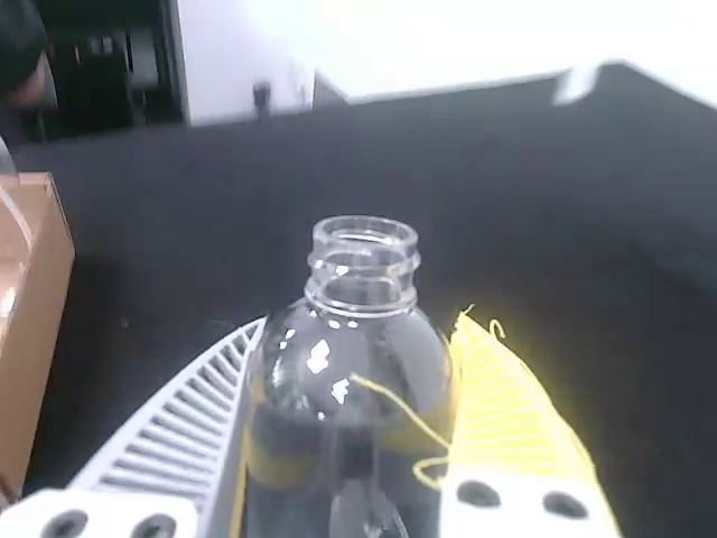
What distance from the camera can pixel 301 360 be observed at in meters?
0.102

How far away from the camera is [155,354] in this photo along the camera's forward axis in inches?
10.70

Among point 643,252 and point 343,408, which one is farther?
point 643,252

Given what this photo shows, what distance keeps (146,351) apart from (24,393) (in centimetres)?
6.1

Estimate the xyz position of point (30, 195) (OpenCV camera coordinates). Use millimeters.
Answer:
(-173, -36, 281)

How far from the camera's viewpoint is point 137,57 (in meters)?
1.345

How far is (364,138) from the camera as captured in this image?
1.642 ft

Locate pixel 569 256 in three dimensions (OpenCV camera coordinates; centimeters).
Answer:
(16.1, -0.4, 36.7)

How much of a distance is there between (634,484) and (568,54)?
0.740 meters

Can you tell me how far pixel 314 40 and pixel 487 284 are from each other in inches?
43.72

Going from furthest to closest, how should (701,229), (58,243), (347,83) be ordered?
(347,83)
(701,229)
(58,243)

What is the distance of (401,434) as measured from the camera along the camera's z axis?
96 mm

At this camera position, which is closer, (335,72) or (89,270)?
(89,270)

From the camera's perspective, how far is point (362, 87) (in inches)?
47.27

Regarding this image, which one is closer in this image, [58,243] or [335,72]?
[58,243]

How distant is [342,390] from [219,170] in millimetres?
366

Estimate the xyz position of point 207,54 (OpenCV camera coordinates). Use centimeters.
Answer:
(-40.2, -60.6, 149.4)

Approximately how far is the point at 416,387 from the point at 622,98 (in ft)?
2.216

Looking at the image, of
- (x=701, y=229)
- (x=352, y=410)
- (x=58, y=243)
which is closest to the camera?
(x=352, y=410)

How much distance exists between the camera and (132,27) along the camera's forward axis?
130.2 cm

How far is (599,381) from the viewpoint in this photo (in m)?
0.278

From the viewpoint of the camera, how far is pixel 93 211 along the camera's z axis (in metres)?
0.375

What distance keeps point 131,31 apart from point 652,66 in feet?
3.881
